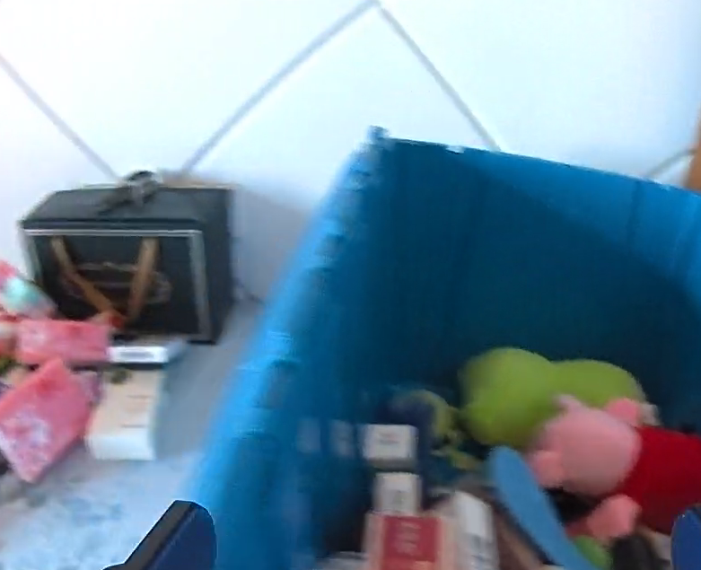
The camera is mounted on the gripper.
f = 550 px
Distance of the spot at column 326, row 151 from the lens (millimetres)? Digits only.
716
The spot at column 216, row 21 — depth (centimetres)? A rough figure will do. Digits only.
64
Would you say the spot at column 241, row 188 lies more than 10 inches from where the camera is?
Yep.
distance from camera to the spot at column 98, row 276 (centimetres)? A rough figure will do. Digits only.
67
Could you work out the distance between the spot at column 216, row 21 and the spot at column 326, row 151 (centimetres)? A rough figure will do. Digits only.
23
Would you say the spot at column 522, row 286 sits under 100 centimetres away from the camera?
Yep.
